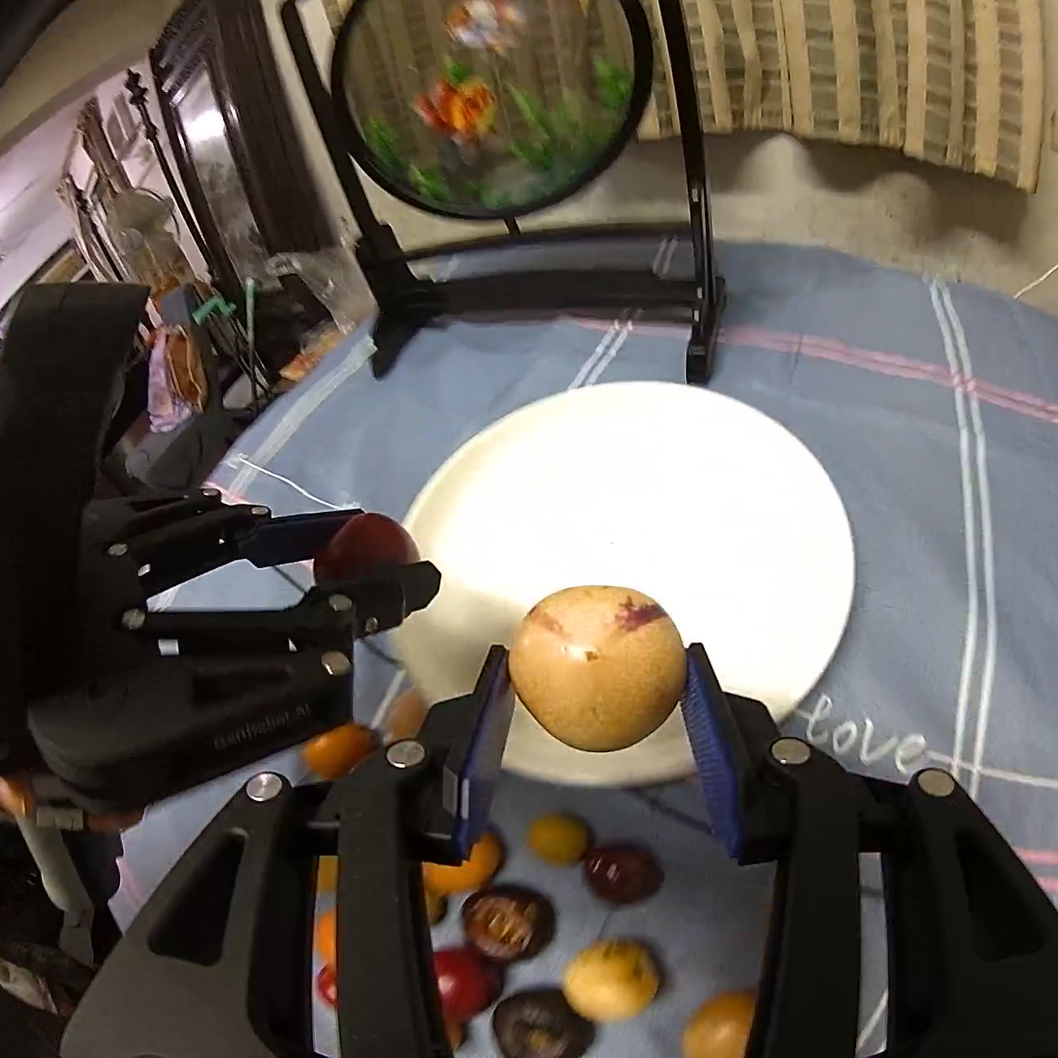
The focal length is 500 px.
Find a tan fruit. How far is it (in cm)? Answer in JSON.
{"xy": [597, 667], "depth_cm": 9.8}
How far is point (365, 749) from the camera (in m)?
0.230
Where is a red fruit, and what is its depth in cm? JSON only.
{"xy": [369, 551], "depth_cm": 15.7}
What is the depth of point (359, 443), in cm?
40.7
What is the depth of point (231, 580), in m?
0.338
